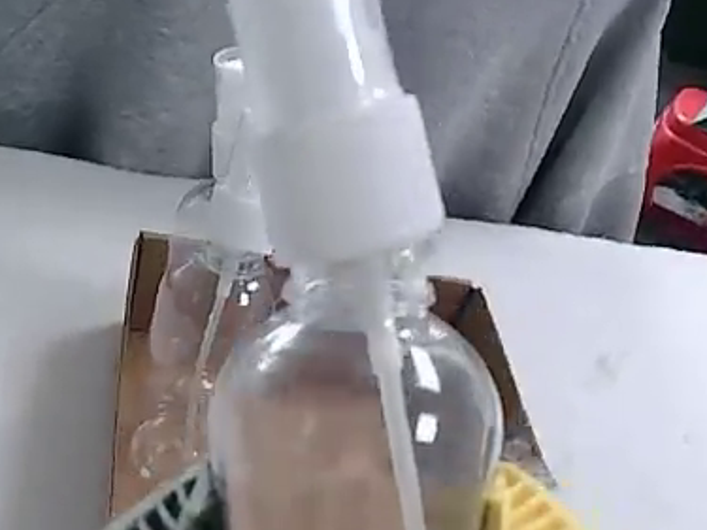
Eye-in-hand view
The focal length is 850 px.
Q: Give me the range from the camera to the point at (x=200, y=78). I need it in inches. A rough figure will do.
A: Roughly 18 in
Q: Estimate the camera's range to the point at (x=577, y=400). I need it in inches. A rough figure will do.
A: Roughly 17 in
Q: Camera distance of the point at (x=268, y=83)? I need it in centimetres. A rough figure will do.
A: Roughly 10 cm
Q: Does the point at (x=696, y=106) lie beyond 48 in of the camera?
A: Yes
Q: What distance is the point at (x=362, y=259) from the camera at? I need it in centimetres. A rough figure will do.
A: Roughly 10 cm
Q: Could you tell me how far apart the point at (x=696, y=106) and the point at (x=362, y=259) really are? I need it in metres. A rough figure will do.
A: Roughly 1.59 m
